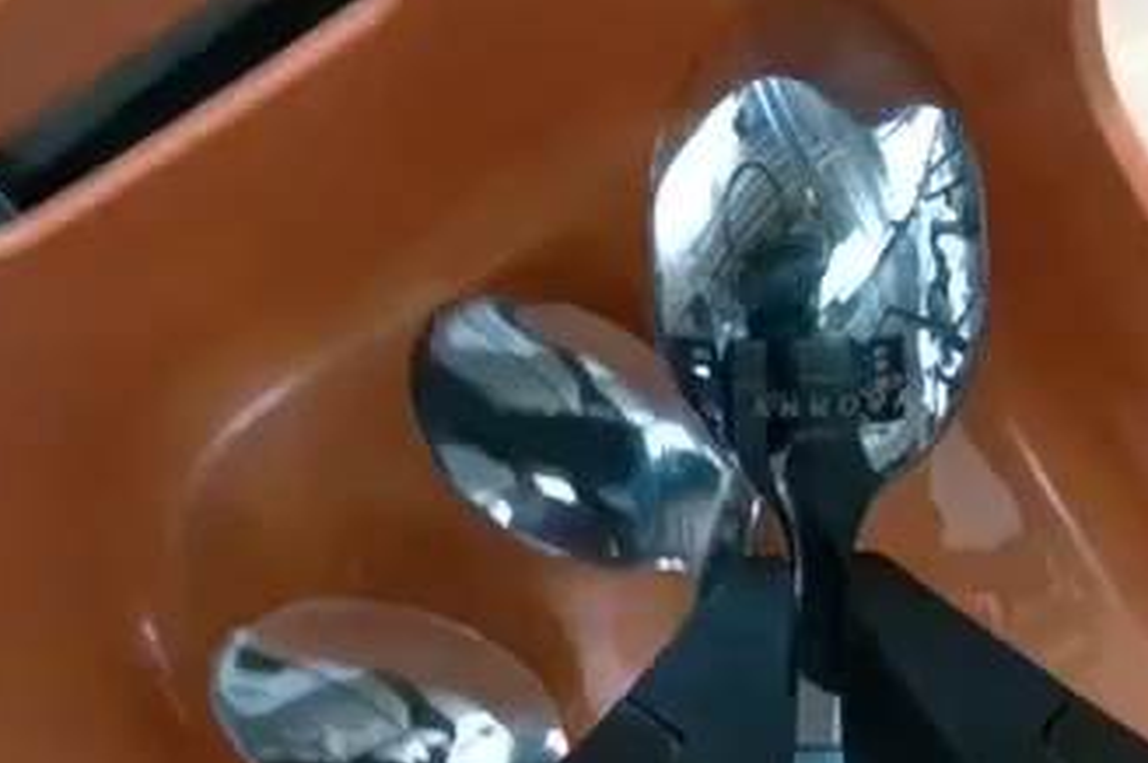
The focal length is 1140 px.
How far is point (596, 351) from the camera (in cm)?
12.9
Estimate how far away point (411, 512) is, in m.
0.142
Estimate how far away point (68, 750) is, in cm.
12.7
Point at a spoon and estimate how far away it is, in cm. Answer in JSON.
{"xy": [565, 439], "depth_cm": 12.8}
